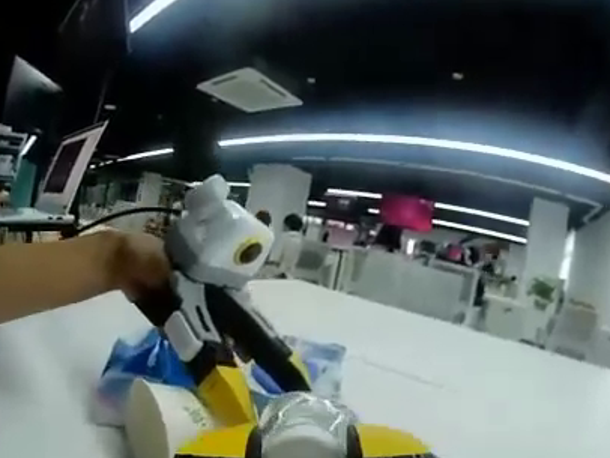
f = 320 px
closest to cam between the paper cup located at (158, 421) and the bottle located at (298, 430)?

bottle

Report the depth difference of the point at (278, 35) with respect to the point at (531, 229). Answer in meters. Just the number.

-2.03

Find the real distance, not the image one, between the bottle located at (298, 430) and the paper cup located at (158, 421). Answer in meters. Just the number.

0.11

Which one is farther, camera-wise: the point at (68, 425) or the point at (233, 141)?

point at (233, 141)

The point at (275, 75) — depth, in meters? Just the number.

3.22

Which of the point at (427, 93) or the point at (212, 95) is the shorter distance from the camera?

point at (427, 93)

